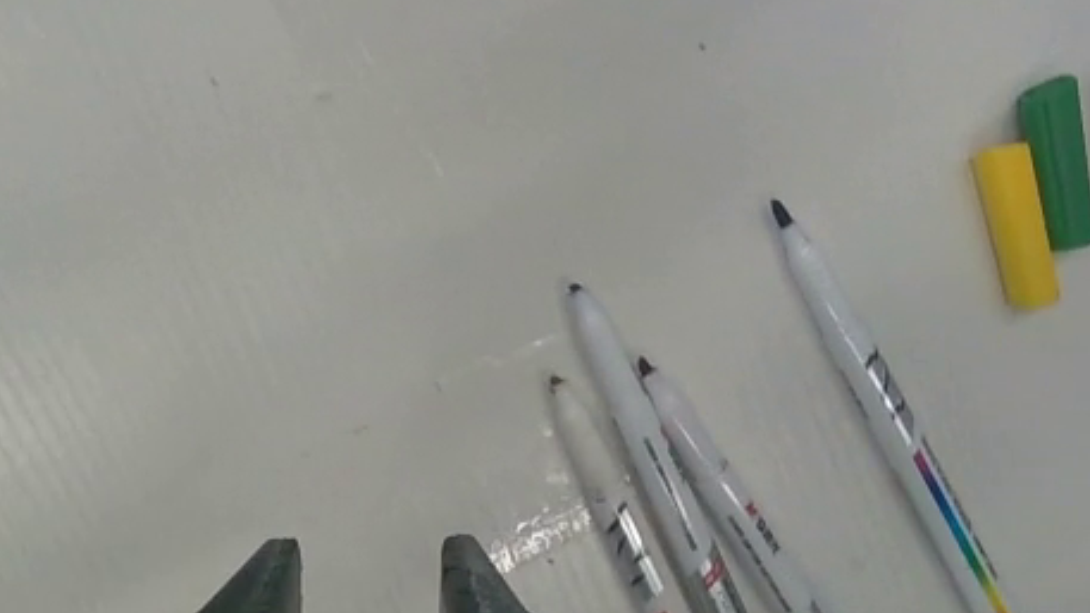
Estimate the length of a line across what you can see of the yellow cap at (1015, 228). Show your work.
Real span ≈ 4.2 cm
Edges: (998, 146), (1033, 309)
Span in the image = sqrt((1033 - 998)^2 + (309 - 146)^2) = 167 px
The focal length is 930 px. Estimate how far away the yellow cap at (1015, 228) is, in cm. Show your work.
Depth = focal length * real span / span in the image = 930 * 4.2 / 167 = 23.4 cm
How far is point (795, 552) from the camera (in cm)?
23.3
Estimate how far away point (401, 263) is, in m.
0.210
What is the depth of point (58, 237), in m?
0.199
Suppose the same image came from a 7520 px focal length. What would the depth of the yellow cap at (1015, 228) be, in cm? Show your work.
Depth = focal length * real span / span in the image = 7520 * 4.2 / 167 = 189.1 cm
